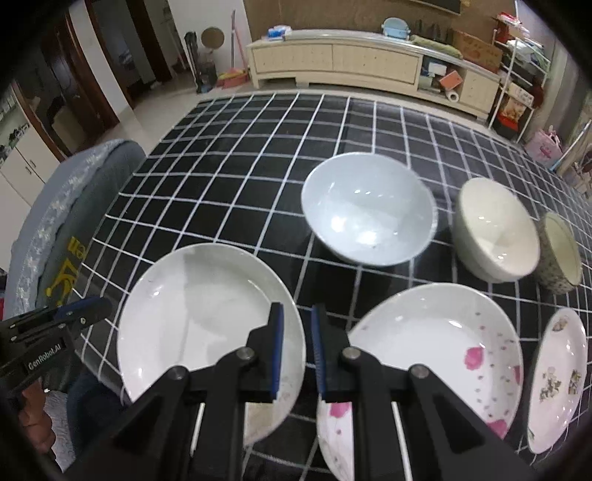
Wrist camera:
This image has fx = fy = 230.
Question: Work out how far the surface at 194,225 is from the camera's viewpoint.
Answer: Somewhere near 0.257 m.

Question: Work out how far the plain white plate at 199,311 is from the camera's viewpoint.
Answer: Somewhere near 0.198 m.

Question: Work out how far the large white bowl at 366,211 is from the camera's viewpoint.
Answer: Somewhere near 0.220 m.

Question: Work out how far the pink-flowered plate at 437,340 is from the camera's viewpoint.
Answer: Somewhere near 0.158 m.

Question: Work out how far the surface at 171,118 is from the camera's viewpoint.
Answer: Somewhere near 1.407 m.

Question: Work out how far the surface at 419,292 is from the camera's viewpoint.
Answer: Somewhere near 0.157 m.

